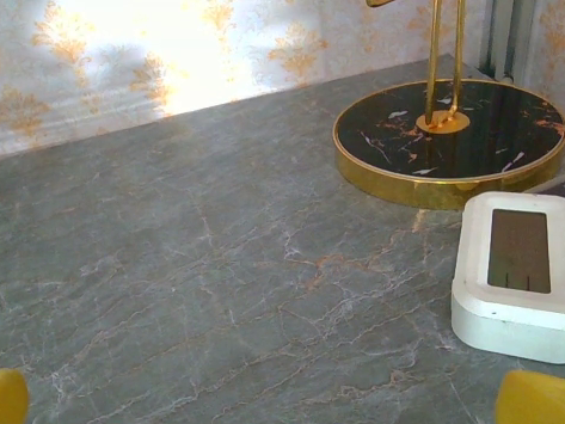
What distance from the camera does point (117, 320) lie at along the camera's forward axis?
254mm

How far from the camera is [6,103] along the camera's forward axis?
445 mm

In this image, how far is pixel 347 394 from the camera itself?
200mm

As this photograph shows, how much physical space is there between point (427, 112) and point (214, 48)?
22.8 centimetres

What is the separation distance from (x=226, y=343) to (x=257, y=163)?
0.174 metres

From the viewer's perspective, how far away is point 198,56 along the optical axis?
1.495ft

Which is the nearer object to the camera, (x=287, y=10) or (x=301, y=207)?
(x=301, y=207)

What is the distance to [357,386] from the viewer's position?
7.97 inches

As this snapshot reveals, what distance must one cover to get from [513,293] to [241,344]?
12.5 centimetres

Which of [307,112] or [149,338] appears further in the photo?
[307,112]

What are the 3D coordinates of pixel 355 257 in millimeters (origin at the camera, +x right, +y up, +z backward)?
(41, -26, -267)

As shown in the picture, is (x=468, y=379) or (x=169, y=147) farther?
(x=169, y=147)

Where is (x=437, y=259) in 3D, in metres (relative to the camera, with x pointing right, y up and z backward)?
(0.084, -0.026, -0.257)

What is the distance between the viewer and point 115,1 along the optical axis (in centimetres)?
41.7

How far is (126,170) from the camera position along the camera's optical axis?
39.5cm

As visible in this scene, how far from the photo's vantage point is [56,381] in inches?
8.90

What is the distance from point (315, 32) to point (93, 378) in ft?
1.226

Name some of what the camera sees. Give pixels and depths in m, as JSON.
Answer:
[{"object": "grey marbled table", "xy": [234, 271], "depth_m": 0.272}]
